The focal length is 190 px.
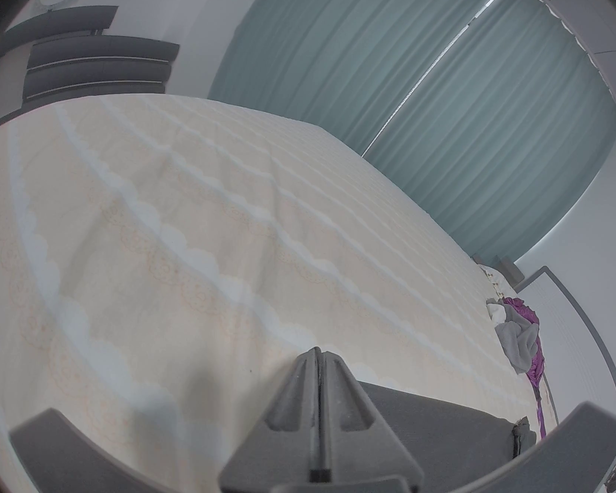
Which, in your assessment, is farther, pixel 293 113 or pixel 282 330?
pixel 293 113

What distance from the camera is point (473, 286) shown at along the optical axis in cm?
54.7

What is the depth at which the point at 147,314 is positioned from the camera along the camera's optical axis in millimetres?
79

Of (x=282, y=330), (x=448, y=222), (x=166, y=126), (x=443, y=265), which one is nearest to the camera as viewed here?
(x=282, y=330)

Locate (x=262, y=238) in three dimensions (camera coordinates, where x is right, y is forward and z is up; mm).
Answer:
(-39, 162, 7)

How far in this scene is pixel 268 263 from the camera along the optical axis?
5.81 inches

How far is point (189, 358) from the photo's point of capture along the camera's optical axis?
77 mm

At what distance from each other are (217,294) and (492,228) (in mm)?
2049

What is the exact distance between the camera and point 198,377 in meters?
0.074

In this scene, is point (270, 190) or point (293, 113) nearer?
point (270, 190)

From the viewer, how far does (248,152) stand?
27.5 cm

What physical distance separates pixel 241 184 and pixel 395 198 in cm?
64.6

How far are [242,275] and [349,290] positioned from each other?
100mm

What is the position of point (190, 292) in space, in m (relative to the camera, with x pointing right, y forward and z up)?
(-0.068, 0.101, -0.026)

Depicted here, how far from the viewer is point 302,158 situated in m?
0.387

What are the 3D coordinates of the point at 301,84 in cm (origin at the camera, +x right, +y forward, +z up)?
(-7.1, 133.7, 135.2)

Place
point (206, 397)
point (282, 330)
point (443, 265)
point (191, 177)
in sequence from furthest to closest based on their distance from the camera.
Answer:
1. point (443, 265)
2. point (191, 177)
3. point (282, 330)
4. point (206, 397)

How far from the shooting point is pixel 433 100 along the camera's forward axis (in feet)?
3.419

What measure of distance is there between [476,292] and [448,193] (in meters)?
1.110

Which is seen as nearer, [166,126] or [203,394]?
[203,394]

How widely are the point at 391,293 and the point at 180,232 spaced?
0.219m

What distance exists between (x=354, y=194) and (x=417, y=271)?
199 mm

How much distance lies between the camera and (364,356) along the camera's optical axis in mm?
132
